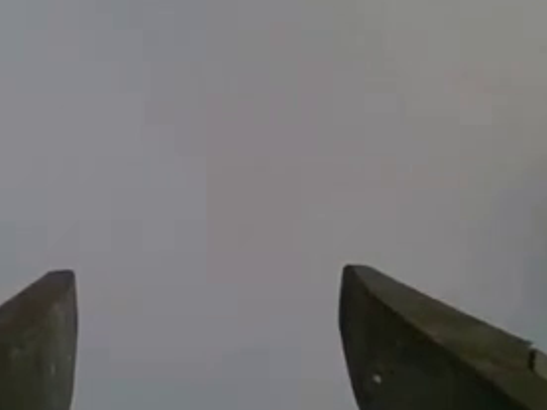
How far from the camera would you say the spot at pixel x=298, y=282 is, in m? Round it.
0.21

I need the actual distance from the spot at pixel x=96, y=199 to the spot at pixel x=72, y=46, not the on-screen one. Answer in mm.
56

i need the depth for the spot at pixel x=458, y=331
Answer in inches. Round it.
3

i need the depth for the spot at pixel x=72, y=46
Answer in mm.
213

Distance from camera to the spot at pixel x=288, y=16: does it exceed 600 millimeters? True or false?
false

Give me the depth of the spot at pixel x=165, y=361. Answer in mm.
193

